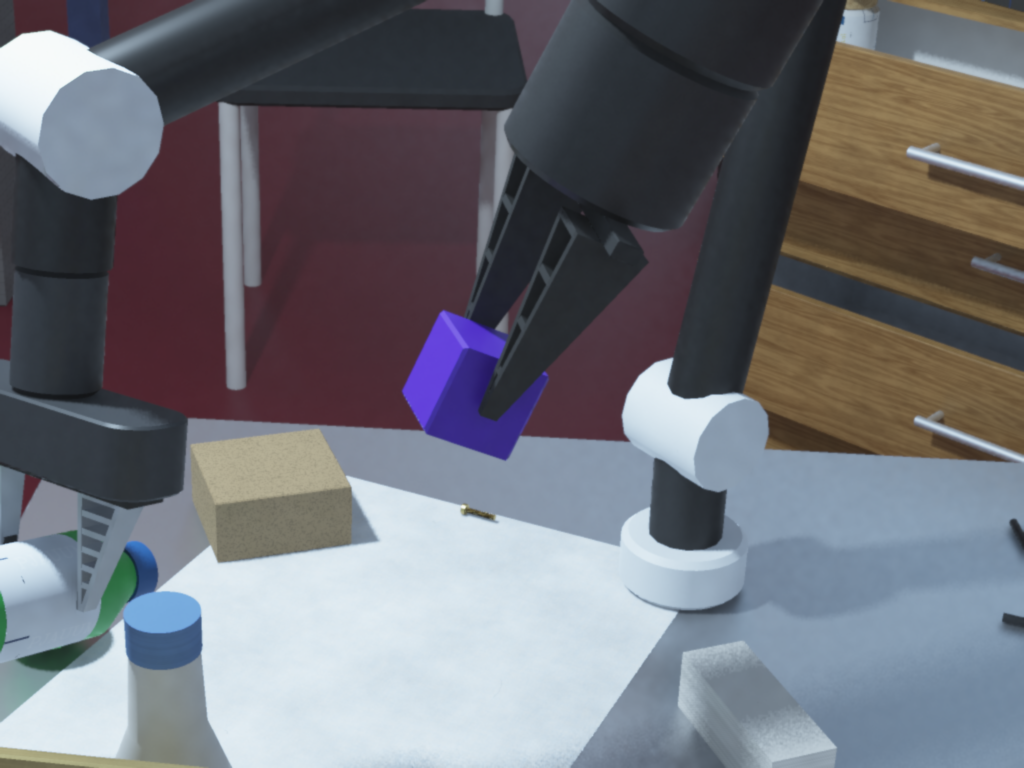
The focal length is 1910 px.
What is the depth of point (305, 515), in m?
1.221
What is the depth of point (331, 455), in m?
1.258
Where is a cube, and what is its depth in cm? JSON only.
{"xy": [463, 386], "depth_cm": 63.6}
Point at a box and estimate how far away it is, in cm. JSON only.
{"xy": [270, 495], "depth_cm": 120.8}
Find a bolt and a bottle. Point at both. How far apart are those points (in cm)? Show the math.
Bolt: pixel (476, 512), depth ≈ 127.7 cm
Bottle: pixel (53, 593), depth ≈ 89.7 cm
Gap across the image ≈ 19.2 cm
Depth gap = 127.7 - 89.7 = 38.0 cm
Straight-line distance = √(gap across the image² + depth gap²) = √(19.2² + 38.0²) = 42.6 cm
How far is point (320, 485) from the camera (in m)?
1.222
